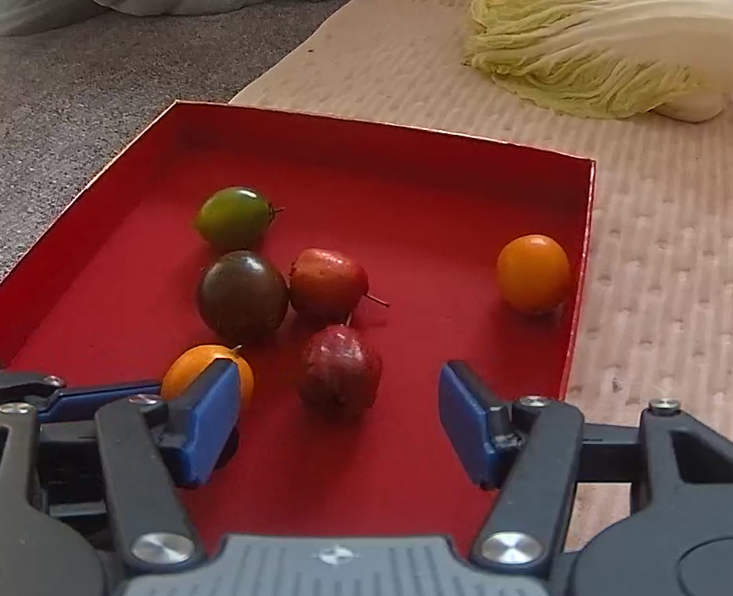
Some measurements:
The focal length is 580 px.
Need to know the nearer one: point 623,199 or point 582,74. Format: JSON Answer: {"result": "point 623,199"}
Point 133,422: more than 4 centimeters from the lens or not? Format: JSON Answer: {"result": true}
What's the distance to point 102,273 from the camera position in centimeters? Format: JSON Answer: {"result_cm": 28.3}
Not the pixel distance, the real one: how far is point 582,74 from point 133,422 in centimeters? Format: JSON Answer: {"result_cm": 33.8}
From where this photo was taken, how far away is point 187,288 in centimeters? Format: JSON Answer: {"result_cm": 27.2}
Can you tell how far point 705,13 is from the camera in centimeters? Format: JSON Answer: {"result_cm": 27.8}
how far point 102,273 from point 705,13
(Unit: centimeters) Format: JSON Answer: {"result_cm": 37.2}
